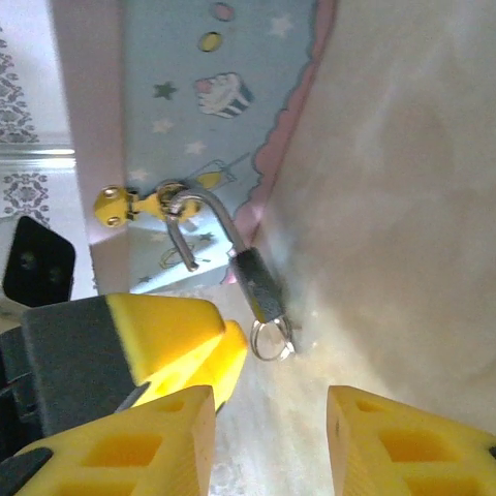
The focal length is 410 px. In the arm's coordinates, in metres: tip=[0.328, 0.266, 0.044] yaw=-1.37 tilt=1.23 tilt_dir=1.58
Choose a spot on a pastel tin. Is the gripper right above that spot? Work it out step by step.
Pastel tin: pixel (207, 93)
Where the gripper would land: (400, 375)
Offset right in the picture: about -0.058 m
Offset up in the picture: about 0.073 m
Picture right, in the arm's axes = (cos(yaw), sin(yaw)) = (cos(-1.37), sin(-1.37)) = (0.199, -0.980)
Picture up, in the arm's axes = (-sin(yaw), cos(yaw)) = (0.980, 0.199)
Move = offset right * picture right + offset up * picture up = -0.058 * (0.199, -0.980) + 0.073 * (0.980, 0.199) = (0.060, 0.071) m
New position = tip + move = (0.328, 0.266) + (0.060, 0.071) = (0.388, 0.337) m
Distance to move = sqrt(0.060^2 + 0.071^2) = 0.093 m
Lined up (within 0.02 m)? 0.093 >= 0.02, so no
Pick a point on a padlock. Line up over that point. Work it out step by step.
Padlock: pixel (256, 284)
Where the gripper would land: (400, 375)
Offset right in the picture: about -0.069 m
Offset up in the picture: about 0.004 m
Picture right, in the arm's axes = (cos(yaw), sin(yaw)) = (cos(-1.37), sin(-1.37)) = (0.199, -0.980)
Picture up, in the arm's axes = (-sin(yaw), cos(yaw)) = (0.980, 0.199)
Move = offset right * picture right + offset up * picture up = -0.069 * (0.199, -0.980) + 0.004 * (0.980, 0.199) = (-0.010, 0.068) m
New position = tip + move = (0.328, 0.266) + (-0.010, 0.068) = (0.318, 0.334) m
Distance to move = sqrt((-0.010)^2 + 0.068^2) = 0.069 m
Lined up before the move (within 0.02 m)? 0.069 >= 0.02, so no
